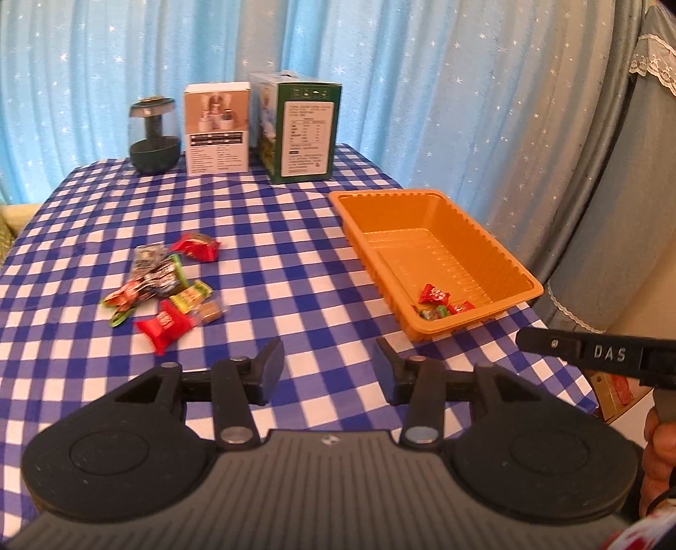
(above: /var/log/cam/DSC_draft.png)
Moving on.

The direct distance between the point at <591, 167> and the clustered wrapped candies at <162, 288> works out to 136.8 centimetres.
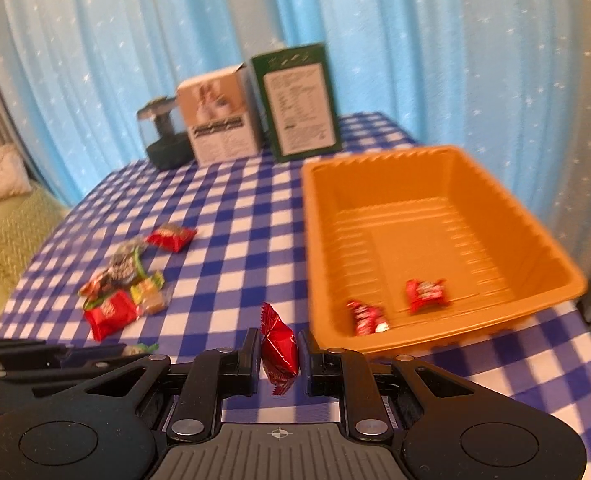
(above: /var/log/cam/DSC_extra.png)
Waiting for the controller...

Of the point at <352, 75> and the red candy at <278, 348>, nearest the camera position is the red candy at <278, 348>.
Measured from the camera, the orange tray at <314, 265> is 24.1 centimetres away.
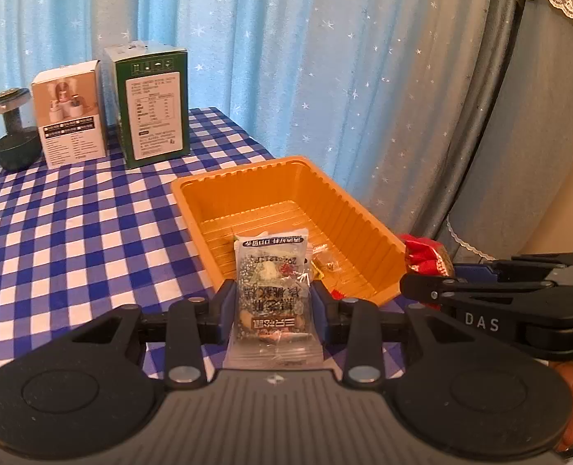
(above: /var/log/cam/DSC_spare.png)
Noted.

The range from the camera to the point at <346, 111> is 91.4 centimetres.
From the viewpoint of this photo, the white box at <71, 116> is 43.8 centimetres away.
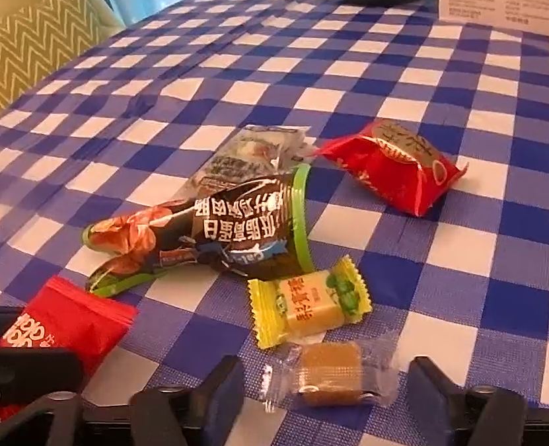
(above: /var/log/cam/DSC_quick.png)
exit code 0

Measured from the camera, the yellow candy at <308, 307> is 18.2 centimetres away.
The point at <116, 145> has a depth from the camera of 32.6 centimetres.
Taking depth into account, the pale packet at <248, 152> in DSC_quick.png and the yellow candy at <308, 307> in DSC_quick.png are 10.1 centimetres apart.
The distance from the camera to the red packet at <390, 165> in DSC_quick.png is 22.1 centimetres.
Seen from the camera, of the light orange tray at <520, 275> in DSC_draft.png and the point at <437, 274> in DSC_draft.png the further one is the point at <437, 274> in DSC_draft.png.
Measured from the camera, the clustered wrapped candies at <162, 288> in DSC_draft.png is 33.5 centimetres away.
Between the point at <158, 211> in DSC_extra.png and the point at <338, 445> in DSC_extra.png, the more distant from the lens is the point at <158, 211> in DSC_extra.png.
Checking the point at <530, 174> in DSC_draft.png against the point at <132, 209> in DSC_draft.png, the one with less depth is the point at <132, 209> in DSC_draft.png.
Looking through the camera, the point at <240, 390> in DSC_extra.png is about 8.4 centimetres away.
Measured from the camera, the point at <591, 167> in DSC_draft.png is 85.5 centimetres away.
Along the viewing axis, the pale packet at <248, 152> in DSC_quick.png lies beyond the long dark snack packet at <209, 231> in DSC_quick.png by 5.2 centimetres.
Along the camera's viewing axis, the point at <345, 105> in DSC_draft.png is 80.6 centimetres out.
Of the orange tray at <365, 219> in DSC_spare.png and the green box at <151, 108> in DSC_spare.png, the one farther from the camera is the green box.
